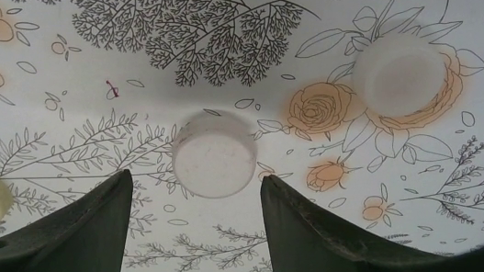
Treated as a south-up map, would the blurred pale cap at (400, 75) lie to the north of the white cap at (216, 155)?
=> no
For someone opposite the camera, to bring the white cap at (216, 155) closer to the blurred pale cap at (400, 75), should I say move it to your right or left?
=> left
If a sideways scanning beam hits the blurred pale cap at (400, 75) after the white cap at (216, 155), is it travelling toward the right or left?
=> right
